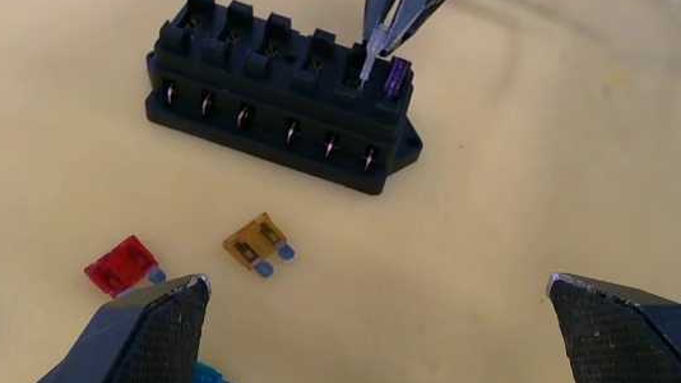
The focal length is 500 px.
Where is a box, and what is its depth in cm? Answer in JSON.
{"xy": [285, 105], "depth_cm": 17.8}
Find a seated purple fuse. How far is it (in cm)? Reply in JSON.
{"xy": [397, 74], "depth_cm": 17.3}
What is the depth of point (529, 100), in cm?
22.7
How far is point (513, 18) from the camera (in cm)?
25.6
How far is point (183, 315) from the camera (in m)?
0.089
